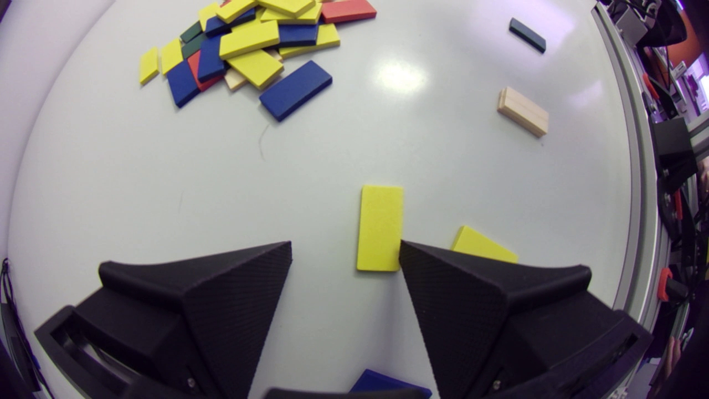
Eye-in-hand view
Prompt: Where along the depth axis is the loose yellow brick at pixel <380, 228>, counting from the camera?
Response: The depth of the loose yellow brick at pixel <380, 228> is 122 mm.

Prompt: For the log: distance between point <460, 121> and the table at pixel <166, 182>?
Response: The distance separating point <460, 121> and the table at pixel <166, 182> is roughly 191 mm.

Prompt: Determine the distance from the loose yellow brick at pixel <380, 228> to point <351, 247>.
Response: A string stretched from the loose yellow brick at pixel <380, 228> to point <351, 247> would measure 17 mm.

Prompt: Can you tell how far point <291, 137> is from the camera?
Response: In camera coordinates, point <291, 137> has a depth of 139 mm.

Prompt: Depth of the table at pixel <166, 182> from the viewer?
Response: The table at pixel <166, 182> sits 134 mm from the camera.

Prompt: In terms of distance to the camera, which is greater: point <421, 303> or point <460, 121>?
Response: Ranking point <421, 303> and point <460, 121> by depth, the farther comes out as point <460, 121>.

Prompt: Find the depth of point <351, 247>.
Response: Along the camera's viewing axis, point <351, 247> is 123 mm out.

